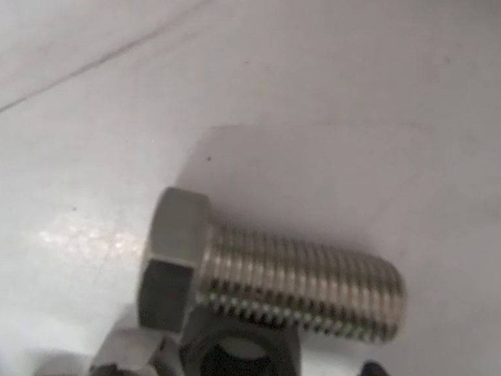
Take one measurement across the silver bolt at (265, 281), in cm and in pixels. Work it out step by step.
Physical span ~ 4.7 cm
Edges: (145, 253), (403, 314)
Span in pixels = sqrt((403 - 145)**2 + (314 - 253)**2) = 265 px
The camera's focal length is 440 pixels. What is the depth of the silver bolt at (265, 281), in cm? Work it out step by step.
Distance = focal length * physical span / span in pixels = 440 * 4.7 / 265 = 7.8 cm
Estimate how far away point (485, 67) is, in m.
0.082
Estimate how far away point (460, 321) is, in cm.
9.6
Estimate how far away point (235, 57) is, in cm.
8.7
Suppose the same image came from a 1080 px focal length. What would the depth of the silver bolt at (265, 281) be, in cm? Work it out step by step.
Distance = focal length * physical span / span in pixels = 1080 * 4.7 / 265 = 19.2 cm
